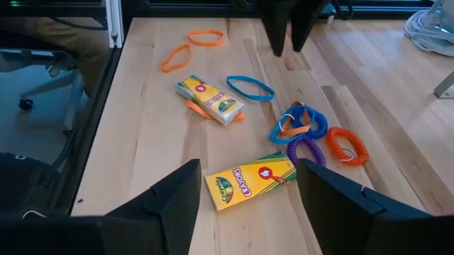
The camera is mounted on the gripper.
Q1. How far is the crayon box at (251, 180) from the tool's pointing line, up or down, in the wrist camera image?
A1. 8.0 centimeters down

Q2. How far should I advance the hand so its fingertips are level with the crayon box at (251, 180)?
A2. 10.8 centimeters

